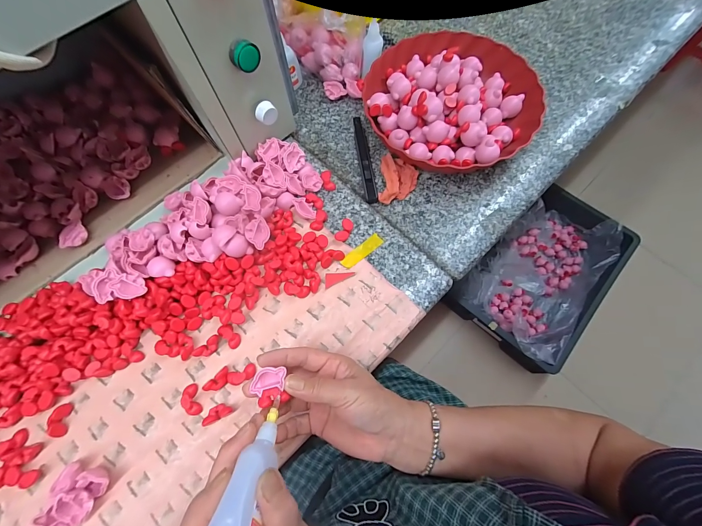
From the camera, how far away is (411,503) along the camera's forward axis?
10.01 inches

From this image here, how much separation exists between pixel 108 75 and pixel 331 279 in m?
0.443

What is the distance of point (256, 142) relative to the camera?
417mm

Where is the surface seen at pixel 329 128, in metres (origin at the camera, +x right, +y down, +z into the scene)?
(-0.033, -0.212, 0.478)

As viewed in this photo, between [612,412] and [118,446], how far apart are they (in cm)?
160.2

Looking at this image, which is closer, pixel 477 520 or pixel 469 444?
pixel 477 520

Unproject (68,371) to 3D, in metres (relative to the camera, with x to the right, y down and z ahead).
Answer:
(-0.304, 0.117, 0.329)

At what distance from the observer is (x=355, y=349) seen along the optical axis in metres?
0.347

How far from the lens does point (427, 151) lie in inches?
16.49

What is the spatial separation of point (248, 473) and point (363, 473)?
0.175 m

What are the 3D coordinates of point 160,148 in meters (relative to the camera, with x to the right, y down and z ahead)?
(-0.263, -0.159, 0.422)

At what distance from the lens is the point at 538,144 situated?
0.454 m

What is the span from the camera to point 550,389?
1.004 metres

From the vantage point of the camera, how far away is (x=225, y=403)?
0.330 m

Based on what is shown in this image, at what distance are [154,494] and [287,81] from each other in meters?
0.517

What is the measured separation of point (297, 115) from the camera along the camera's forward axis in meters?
0.487

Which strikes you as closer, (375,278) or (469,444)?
(469,444)

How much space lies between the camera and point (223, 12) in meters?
0.283

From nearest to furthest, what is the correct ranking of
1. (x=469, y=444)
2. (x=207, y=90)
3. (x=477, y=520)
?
1. (x=477, y=520)
2. (x=469, y=444)
3. (x=207, y=90)

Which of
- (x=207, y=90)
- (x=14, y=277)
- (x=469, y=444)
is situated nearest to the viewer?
(x=469, y=444)

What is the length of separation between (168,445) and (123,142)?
0.386 m

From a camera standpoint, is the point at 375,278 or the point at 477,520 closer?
the point at 477,520

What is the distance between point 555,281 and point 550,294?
0.056 m
